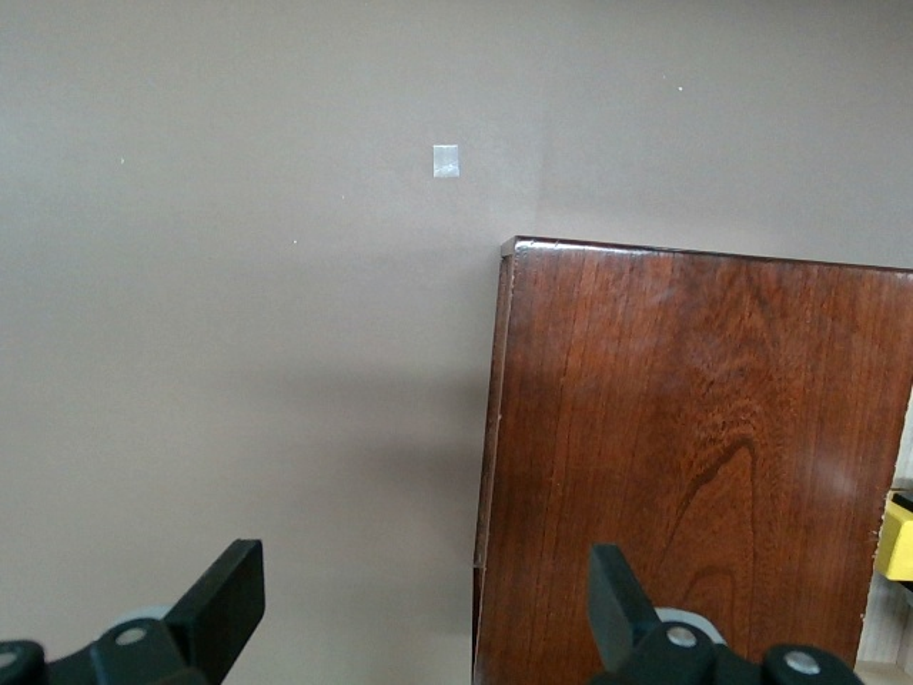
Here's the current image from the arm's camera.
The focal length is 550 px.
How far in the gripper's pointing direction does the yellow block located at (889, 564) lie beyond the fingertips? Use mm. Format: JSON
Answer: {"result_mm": 229}
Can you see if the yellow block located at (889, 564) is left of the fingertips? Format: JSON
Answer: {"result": false}
